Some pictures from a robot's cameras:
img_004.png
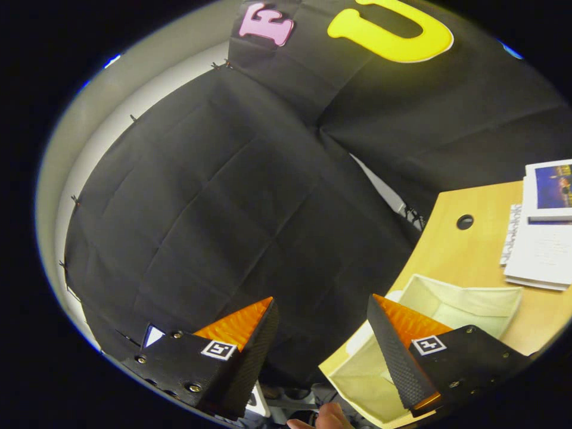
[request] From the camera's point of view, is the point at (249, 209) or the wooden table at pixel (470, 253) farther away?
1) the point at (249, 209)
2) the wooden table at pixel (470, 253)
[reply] 1)
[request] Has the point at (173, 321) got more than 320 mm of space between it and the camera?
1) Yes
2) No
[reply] 1)
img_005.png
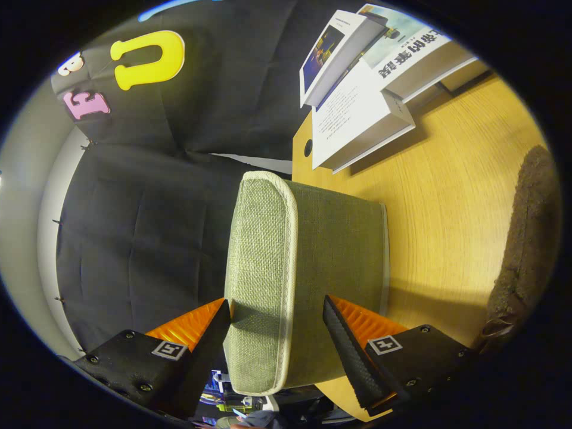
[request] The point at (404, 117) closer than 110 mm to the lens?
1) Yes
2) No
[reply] 2)
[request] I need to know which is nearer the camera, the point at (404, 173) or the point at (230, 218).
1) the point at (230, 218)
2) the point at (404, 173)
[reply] 2)
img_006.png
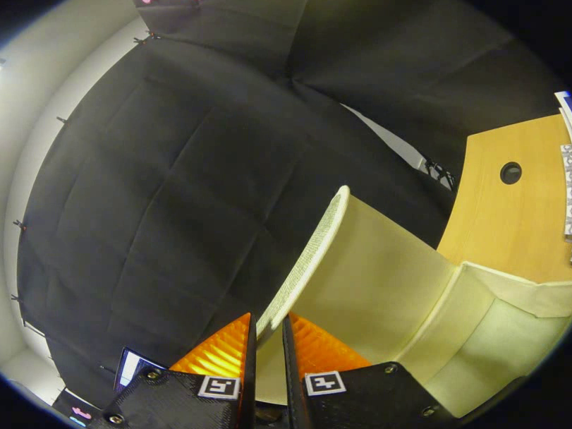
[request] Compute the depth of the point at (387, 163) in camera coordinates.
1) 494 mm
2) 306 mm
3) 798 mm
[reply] 3)
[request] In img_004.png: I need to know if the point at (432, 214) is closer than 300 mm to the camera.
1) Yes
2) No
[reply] 2)
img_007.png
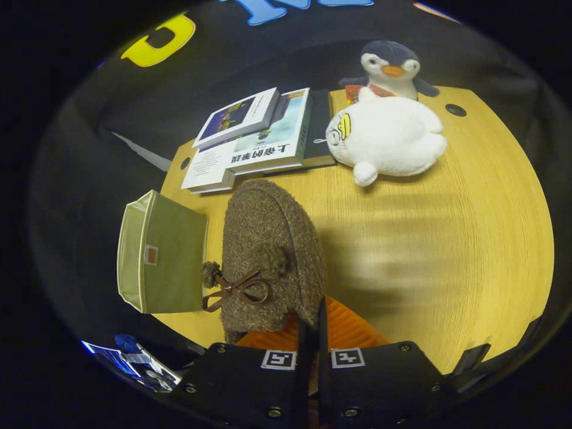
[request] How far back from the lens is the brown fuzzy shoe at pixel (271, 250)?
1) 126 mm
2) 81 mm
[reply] 1)
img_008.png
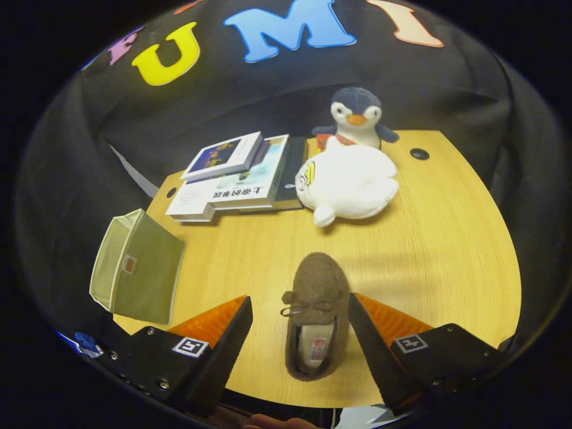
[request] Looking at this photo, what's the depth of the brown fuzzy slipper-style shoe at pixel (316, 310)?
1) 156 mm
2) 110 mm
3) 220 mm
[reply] 3)
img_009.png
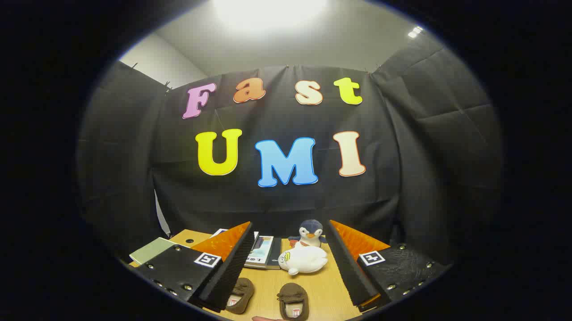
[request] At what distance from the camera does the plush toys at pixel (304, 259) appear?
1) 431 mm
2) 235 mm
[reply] 1)
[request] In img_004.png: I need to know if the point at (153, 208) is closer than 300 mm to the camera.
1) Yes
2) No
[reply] 2)
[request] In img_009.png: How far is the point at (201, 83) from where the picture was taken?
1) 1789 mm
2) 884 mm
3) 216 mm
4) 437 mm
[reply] 2)
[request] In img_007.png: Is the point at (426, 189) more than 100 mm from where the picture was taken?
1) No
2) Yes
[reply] 2)
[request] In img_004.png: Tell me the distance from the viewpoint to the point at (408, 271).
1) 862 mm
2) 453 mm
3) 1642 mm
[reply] 2)
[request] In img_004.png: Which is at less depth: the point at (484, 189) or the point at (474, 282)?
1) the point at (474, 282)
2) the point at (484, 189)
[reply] 1)
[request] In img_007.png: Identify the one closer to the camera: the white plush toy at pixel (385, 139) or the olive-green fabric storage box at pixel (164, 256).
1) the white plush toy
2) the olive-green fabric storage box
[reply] 1)
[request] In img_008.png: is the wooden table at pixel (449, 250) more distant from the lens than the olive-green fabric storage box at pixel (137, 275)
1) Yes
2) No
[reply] 2)
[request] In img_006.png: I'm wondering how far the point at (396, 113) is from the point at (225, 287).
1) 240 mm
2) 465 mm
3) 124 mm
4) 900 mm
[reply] 4)
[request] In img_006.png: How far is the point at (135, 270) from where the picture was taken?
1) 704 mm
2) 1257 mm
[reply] 1)
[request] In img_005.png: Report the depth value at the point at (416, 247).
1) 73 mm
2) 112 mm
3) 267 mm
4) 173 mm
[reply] 4)
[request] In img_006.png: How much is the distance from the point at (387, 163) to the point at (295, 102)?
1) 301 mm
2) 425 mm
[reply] 2)
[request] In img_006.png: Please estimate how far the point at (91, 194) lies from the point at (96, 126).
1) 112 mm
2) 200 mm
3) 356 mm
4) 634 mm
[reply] 3)
